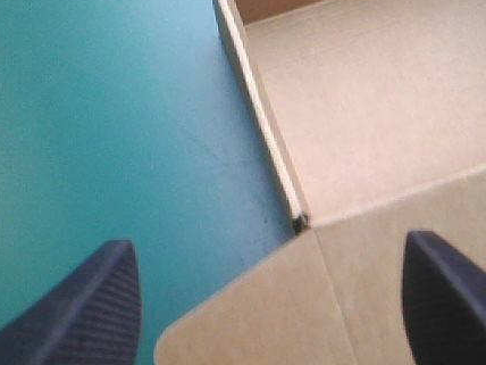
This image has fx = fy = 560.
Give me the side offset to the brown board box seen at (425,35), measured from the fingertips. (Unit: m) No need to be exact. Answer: right: 0.12
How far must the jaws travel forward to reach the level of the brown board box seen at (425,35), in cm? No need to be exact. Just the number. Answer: 32
